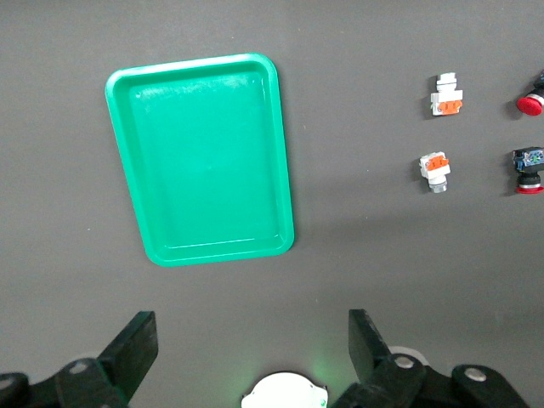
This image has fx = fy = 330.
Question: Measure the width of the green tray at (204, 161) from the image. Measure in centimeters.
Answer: 26.9

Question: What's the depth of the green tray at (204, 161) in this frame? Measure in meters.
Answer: 0.560

